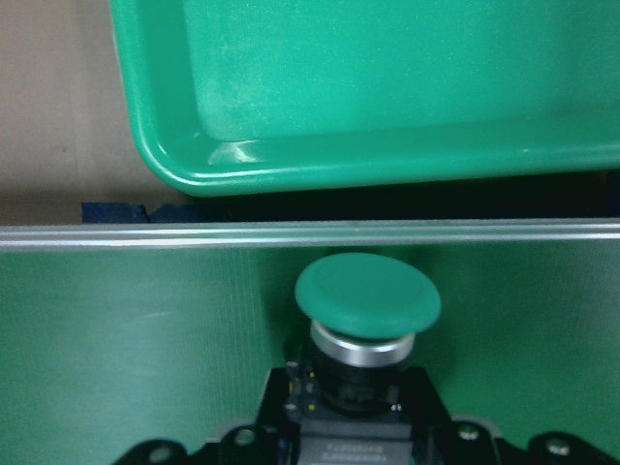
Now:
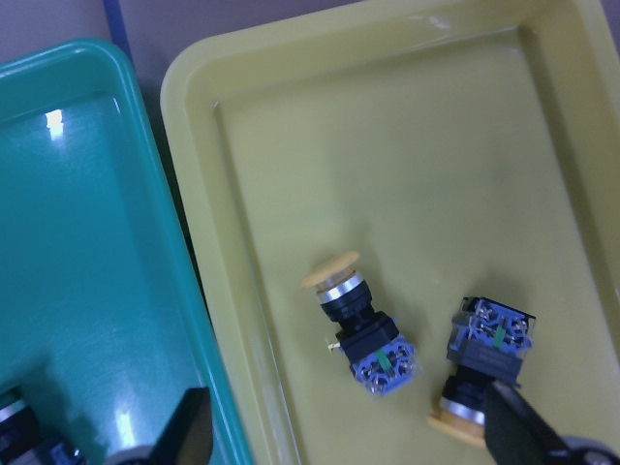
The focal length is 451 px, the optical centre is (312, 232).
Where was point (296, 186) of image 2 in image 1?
out of view
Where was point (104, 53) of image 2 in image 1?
out of view
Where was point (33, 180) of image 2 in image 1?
out of view
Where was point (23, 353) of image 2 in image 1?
out of view
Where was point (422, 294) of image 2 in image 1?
out of view
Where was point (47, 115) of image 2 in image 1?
out of view
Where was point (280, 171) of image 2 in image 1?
out of view
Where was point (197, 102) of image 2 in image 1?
out of view
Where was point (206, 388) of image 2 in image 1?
on the gripper
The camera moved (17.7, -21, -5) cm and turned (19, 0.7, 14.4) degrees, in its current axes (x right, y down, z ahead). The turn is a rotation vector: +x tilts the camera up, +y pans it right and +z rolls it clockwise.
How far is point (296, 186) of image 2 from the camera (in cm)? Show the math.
Match in image 1: out of view, so can't triangulate
Depth by eye ~ 27.7 cm
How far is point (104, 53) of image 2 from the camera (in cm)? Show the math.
Match in image 1: out of view, so can't triangulate
Depth by eye ~ 25.3 cm
